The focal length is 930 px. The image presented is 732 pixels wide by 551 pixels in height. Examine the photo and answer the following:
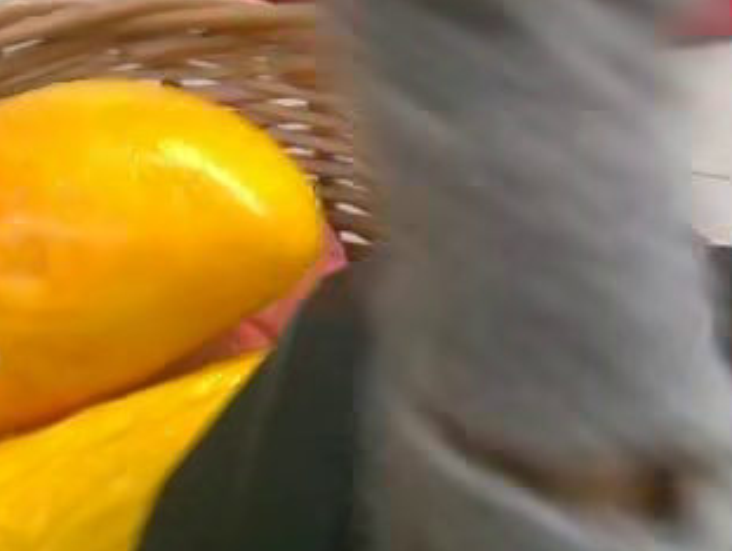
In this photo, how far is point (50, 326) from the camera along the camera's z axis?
157 mm

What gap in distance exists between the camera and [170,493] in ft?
0.22

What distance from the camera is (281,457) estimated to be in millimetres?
64

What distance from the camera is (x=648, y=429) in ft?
0.20

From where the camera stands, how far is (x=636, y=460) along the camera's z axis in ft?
0.20

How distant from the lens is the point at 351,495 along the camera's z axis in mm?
62

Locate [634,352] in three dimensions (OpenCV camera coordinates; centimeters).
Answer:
(1.7, 0.5, 5.9)

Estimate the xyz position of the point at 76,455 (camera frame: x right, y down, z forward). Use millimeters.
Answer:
(-43, 27, 150)

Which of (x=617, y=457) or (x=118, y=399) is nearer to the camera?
(x=617, y=457)

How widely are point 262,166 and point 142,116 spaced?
22mm

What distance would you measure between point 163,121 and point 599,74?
0.12 meters

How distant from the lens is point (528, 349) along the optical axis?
0.196 feet

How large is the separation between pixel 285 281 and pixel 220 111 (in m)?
0.04

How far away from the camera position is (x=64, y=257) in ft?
0.51

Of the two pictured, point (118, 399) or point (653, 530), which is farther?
point (118, 399)

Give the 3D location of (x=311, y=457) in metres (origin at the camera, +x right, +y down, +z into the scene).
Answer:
(-0.003, 0.012, 0.064)

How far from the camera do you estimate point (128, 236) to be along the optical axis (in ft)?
0.52

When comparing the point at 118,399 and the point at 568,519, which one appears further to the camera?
the point at 118,399

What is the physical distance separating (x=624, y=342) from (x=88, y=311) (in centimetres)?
11.7
